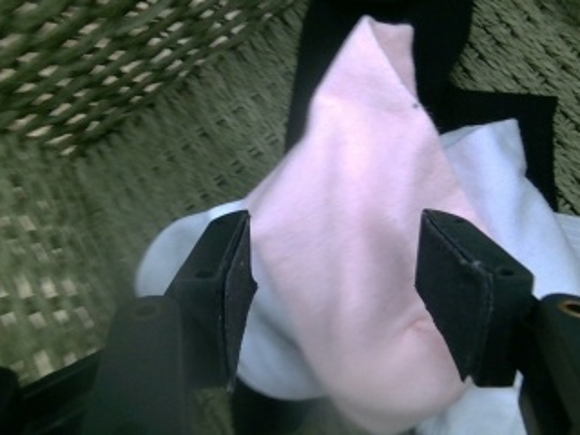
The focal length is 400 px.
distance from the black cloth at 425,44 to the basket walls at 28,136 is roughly 183 mm
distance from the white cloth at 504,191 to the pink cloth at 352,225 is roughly 61 mm
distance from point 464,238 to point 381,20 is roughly 138 mm
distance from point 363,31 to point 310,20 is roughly 68 mm
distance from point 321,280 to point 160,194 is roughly 106 mm
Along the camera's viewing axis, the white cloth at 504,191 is 145 mm out.
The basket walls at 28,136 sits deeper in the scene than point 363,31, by 44 mm.
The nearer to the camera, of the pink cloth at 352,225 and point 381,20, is the pink cloth at 352,225.
